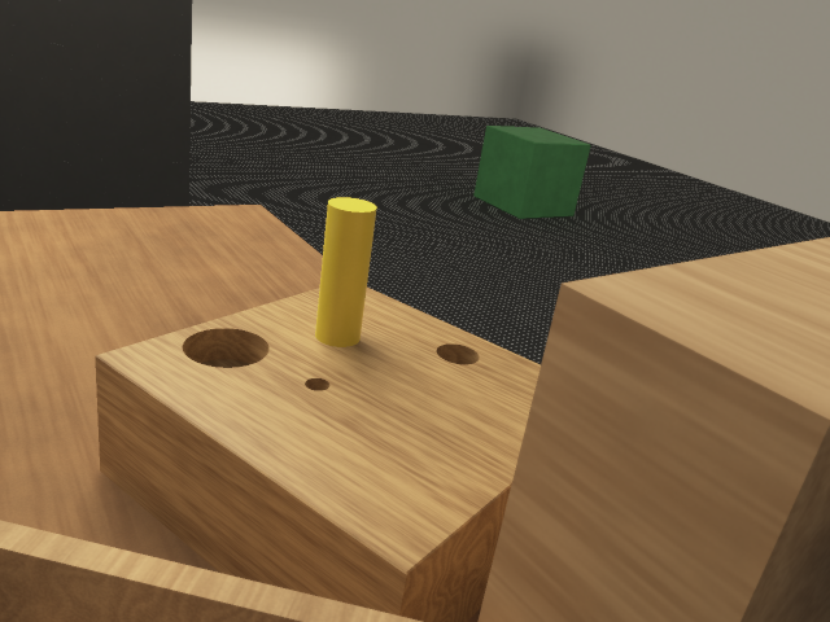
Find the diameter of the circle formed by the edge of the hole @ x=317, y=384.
Approximately 9 millimeters.
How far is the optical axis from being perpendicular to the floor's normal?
Approximately 24 degrees.
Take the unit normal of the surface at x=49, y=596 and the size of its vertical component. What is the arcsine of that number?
Approximately 0 degrees.
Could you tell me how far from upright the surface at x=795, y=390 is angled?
Approximately 90 degrees.
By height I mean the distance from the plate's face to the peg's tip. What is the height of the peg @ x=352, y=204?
Approximately 59 millimeters.
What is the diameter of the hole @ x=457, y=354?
Approximately 19 millimeters.
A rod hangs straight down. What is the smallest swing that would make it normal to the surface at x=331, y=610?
Approximately 0 degrees.
